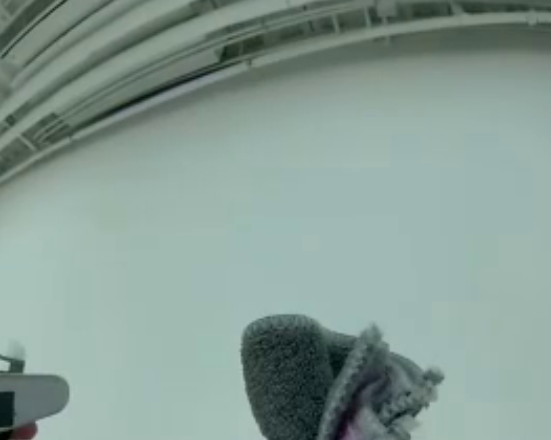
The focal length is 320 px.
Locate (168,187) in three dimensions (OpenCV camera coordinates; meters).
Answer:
(-0.448, -0.143, 1.355)

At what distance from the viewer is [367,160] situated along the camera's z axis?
1.04m

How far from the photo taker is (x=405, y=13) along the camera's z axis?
125.5cm

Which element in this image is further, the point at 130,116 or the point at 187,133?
the point at 130,116

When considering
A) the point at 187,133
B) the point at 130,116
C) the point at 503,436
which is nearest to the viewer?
the point at 503,436

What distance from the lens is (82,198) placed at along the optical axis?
1.64 metres

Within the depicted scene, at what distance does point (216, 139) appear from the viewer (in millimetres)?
1409

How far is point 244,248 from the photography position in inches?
40.12

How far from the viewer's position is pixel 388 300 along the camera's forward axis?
0.75m

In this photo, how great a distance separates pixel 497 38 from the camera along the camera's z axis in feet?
3.92

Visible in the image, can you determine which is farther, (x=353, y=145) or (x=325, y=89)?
(x=325, y=89)

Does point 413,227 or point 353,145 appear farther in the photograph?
point 353,145

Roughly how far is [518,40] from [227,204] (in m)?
1.48

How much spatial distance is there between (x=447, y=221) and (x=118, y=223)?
4.252 feet

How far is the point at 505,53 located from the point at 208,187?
4.501 feet

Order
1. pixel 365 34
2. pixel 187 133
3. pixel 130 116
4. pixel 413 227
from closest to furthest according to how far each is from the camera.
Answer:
1. pixel 413 227
2. pixel 365 34
3. pixel 187 133
4. pixel 130 116

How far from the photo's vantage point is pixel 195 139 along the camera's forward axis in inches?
58.01

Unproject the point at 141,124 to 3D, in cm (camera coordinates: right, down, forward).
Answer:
(-74.9, -54.6, 178.2)

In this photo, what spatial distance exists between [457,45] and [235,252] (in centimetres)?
131.1

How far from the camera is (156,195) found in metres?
1.36

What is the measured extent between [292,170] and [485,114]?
717 millimetres

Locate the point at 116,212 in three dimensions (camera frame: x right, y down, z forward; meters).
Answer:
(-0.722, -0.053, 1.422)

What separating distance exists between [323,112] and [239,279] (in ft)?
2.42
